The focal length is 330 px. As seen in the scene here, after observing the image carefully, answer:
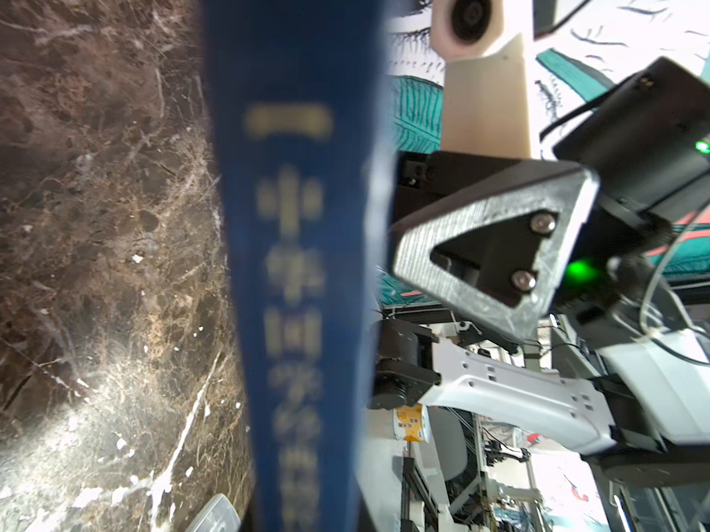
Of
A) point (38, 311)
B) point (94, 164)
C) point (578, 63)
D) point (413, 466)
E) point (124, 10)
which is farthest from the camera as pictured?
point (413, 466)

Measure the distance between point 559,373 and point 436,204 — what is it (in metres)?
0.383

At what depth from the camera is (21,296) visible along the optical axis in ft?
0.492

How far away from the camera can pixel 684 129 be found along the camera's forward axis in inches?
6.81

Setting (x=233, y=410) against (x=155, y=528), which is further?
(x=233, y=410)

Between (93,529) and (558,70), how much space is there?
64.9cm

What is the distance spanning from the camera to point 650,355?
1.061ft

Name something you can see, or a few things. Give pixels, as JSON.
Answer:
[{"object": "small clear plastic case", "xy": [210, 526]}]

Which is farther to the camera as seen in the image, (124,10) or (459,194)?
(124,10)

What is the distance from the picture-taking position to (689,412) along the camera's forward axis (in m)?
0.361

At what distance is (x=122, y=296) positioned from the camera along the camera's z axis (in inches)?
8.01

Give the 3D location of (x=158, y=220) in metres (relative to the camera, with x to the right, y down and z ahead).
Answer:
(-0.158, -0.034, 0.238)

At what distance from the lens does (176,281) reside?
0.247 meters

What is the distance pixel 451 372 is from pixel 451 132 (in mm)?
275

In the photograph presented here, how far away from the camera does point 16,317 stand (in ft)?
0.482

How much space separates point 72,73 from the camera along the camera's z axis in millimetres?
187

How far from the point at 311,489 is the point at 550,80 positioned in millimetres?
579

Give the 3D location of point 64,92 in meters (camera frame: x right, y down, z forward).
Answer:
(-0.188, -0.106, 0.181)
